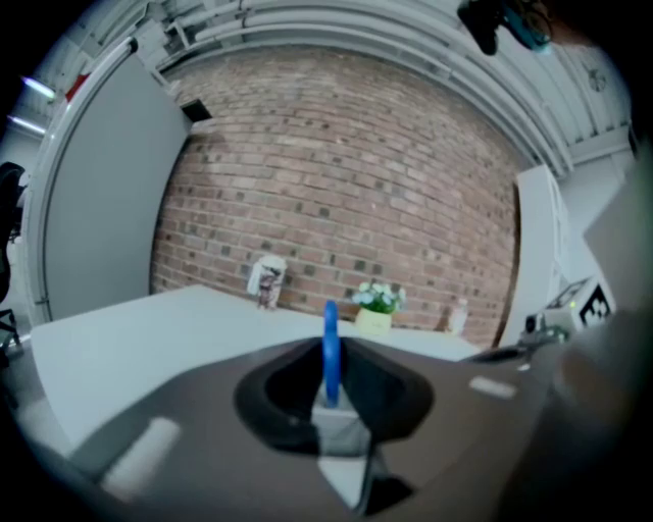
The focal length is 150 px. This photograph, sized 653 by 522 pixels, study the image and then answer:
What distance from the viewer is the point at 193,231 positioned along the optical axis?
54.1cm

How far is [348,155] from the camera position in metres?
0.569

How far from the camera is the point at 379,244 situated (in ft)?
1.945

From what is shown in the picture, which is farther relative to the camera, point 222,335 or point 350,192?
point 350,192

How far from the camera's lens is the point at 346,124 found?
56.1 centimetres

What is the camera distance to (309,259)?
22.79 inches

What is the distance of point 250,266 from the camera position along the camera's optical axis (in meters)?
0.566

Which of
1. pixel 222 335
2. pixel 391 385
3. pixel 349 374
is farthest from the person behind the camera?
pixel 222 335

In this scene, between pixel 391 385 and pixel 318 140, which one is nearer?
pixel 391 385

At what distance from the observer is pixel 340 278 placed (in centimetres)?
58.9

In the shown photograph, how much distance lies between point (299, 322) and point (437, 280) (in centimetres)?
62.1

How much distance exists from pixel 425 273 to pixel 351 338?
0.662 metres

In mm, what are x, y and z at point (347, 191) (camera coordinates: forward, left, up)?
(576, -78, 283)

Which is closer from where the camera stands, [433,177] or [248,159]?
[248,159]

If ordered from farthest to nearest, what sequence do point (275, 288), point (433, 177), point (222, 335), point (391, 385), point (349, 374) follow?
point (433, 177) > point (275, 288) > point (222, 335) > point (349, 374) > point (391, 385)

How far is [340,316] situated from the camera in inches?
23.41

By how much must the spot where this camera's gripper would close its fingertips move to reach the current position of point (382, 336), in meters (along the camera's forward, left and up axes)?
(0.373, -0.179, -0.205)

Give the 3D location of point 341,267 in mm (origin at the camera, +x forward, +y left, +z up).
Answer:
(587, -52, -21)

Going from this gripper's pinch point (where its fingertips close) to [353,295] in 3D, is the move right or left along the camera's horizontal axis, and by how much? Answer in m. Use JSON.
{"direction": "right", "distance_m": 0.094}

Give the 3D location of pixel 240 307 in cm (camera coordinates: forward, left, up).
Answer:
(47.1, 29.7, -15.4)

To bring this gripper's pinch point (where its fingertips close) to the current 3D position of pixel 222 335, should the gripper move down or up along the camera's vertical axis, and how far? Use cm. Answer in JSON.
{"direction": "down", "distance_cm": 11.9}

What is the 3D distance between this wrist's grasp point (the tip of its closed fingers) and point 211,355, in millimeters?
287

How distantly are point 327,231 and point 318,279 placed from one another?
0.186 m

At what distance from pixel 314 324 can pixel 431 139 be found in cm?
104.7

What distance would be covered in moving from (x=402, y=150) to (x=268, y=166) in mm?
605

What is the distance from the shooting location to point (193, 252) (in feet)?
1.788

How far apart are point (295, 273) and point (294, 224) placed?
0.188 m
